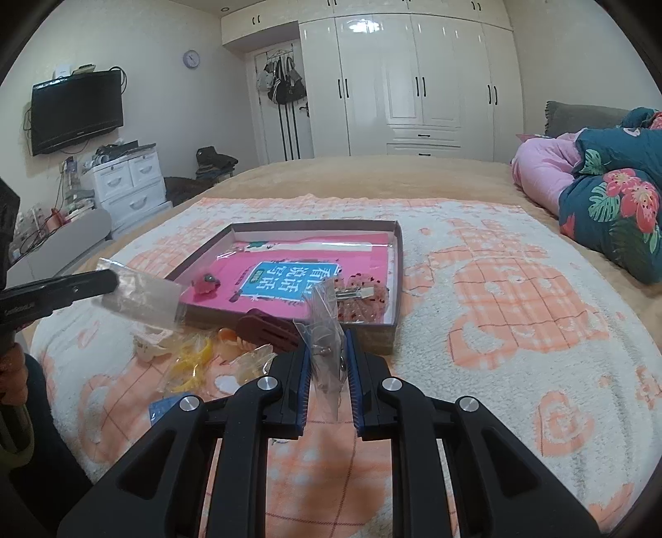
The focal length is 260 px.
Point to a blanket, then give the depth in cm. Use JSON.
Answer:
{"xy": [497, 299], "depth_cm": 25.5}

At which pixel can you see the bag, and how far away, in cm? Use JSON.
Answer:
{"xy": [141, 299], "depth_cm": 16.7}

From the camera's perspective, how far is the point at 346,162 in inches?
52.87

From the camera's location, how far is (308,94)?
2248 millimetres

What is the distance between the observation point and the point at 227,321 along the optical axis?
0.795 feet

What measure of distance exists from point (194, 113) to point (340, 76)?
155.9 centimetres

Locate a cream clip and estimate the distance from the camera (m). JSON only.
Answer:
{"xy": [150, 349], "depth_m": 0.213}

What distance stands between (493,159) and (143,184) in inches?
125.22

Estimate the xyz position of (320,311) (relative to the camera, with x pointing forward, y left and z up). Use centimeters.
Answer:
(11.2, 0.4, -1.7)

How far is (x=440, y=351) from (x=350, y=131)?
268.9 cm

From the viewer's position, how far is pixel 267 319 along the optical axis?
0.701 feet

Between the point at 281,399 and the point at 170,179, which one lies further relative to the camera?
the point at 170,179

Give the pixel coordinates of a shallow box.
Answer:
(395,265)

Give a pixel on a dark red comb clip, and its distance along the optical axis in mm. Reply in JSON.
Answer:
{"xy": [264, 327], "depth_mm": 207}

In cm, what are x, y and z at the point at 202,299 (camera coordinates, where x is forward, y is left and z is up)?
(31.8, 17.3, -3.7)

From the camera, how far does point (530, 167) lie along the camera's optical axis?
56.9 centimetres

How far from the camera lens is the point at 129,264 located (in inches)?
17.22

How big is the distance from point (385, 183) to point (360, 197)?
7.70 inches

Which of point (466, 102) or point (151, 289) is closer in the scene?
point (151, 289)

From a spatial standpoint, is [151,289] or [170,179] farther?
[170,179]

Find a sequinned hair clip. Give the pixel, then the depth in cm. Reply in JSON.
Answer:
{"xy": [363, 295], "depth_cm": 24.6}

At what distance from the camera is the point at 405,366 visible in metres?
0.201

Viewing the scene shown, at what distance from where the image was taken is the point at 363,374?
82 mm
